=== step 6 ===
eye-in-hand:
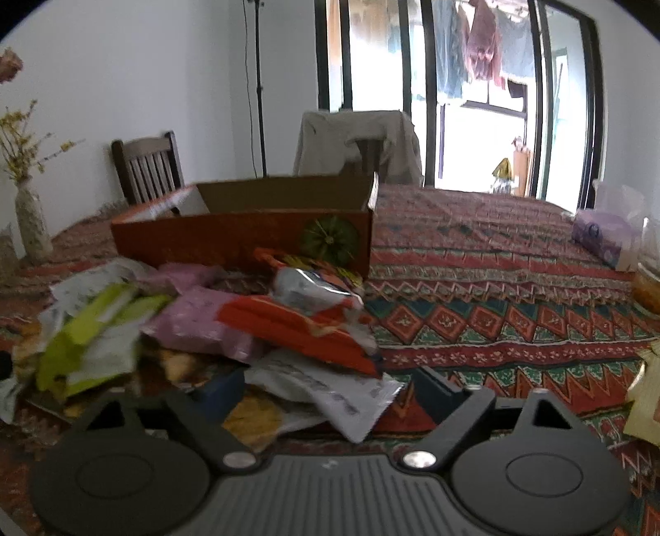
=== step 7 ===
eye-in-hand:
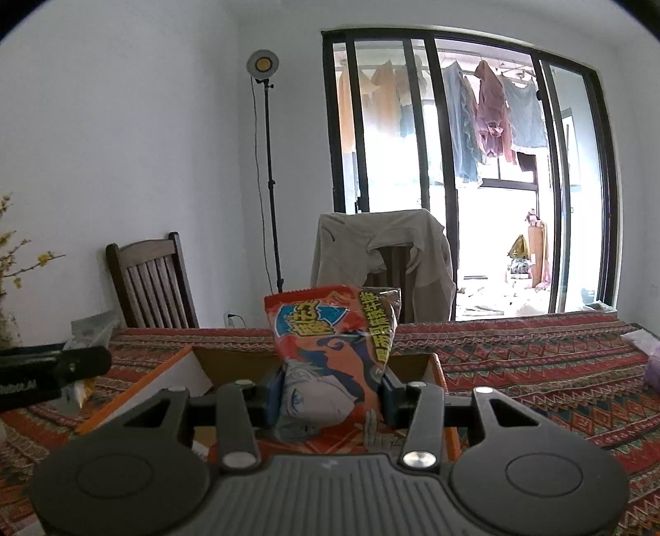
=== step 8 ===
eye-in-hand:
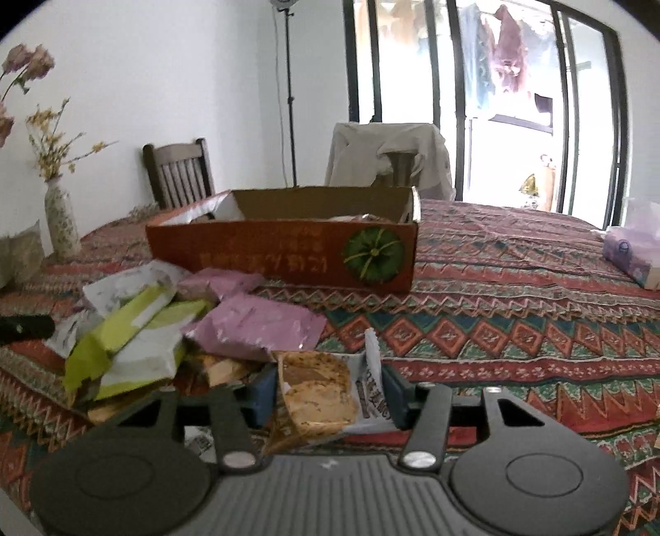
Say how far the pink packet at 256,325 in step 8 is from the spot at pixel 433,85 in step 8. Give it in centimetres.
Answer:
219.3 centimeters
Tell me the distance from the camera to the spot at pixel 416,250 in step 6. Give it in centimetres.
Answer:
36.4 centimeters
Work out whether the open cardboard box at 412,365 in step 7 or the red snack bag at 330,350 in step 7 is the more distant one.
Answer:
The open cardboard box
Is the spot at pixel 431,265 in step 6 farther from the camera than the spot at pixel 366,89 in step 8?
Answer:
No
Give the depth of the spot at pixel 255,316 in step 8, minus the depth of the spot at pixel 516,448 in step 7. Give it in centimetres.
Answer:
16.6 centimeters
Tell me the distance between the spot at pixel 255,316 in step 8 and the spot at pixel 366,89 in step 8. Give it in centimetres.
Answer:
211.5 centimeters
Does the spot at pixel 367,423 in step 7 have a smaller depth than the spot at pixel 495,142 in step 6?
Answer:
Yes
